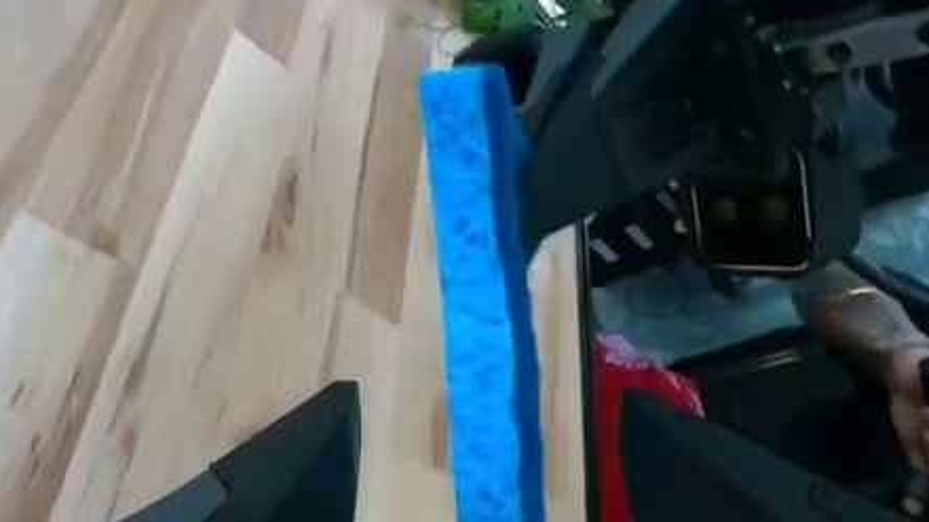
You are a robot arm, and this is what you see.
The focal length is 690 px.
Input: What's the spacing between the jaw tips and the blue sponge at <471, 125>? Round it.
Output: 5 centimetres
